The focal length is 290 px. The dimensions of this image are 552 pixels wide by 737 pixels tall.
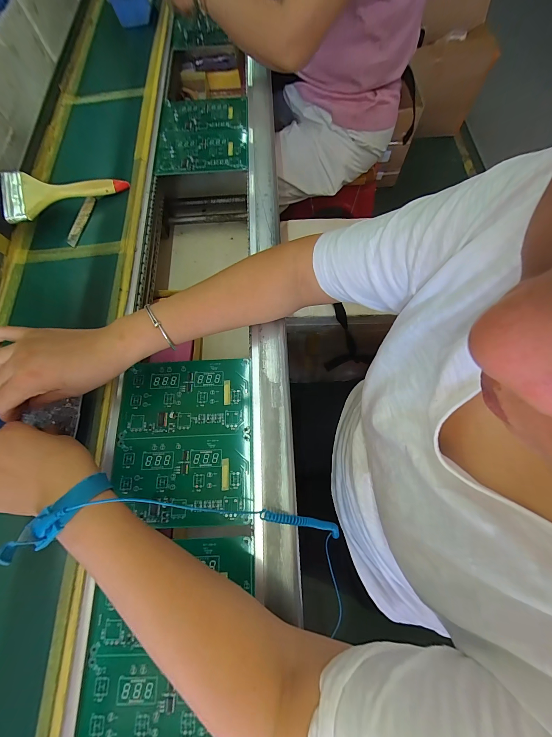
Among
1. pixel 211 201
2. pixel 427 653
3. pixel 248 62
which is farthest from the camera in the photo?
pixel 248 62

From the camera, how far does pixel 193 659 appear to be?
207 millimetres

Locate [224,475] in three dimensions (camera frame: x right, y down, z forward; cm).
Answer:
(-6.3, 12.9, 34.7)

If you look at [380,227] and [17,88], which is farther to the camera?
[17,88]

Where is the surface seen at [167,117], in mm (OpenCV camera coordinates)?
(-241, -558, 635)

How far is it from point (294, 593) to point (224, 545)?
8.8 centimetres

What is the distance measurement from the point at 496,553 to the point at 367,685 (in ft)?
0.38

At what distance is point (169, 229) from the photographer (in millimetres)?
616

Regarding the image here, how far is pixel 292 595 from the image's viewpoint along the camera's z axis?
0.946ft

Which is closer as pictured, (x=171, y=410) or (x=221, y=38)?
(x=171, y=410)

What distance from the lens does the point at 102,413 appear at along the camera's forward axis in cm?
37.0

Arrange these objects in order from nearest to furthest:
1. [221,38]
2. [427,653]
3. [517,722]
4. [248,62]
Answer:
[517,722] < [427,653] < [248,62] < [221,38]

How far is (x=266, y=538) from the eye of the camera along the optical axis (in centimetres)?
31.2

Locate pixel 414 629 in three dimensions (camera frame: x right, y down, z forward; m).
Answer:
(0.199, 0.375, 0.412)

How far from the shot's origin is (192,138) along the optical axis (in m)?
0.59

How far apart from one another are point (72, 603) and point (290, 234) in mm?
825

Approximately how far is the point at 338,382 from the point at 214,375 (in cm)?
82.3

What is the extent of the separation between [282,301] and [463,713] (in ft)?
1.15

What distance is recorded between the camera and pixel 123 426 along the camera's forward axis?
37.3 cm

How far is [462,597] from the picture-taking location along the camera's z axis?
20.1cm

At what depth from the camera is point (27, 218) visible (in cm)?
46.2

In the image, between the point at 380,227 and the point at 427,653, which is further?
the point at 380,227

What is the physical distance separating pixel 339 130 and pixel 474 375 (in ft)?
2.88
